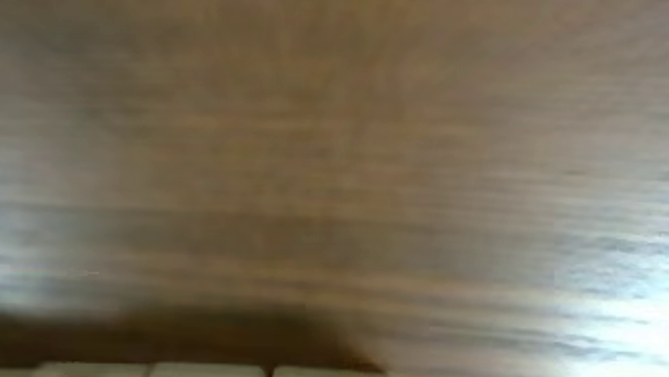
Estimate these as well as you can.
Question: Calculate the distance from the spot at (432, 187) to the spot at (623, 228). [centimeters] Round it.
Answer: 4 centimeters.

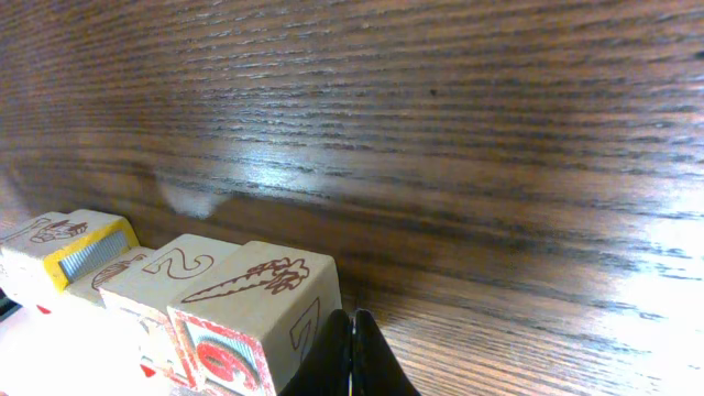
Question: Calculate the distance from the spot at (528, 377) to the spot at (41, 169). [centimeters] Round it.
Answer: 20 centimeters.

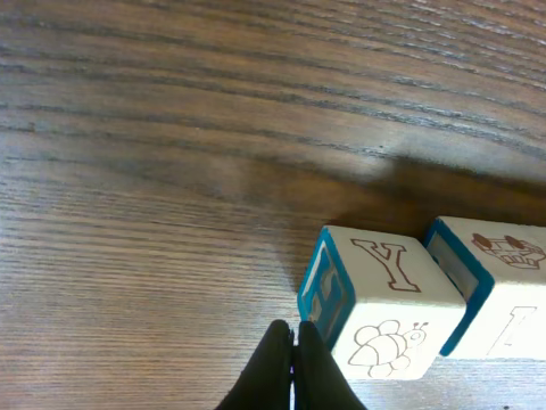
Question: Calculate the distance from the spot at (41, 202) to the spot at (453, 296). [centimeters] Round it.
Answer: 10 centimeters.

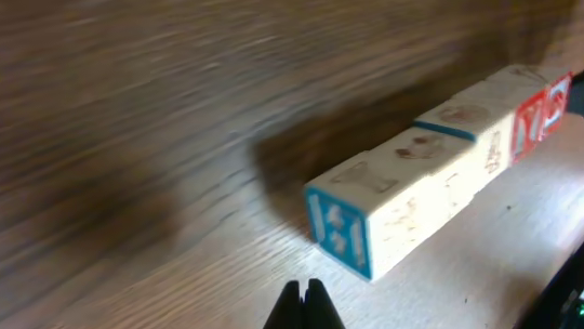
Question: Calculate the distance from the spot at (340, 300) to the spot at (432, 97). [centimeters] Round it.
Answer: 10 centimeters.

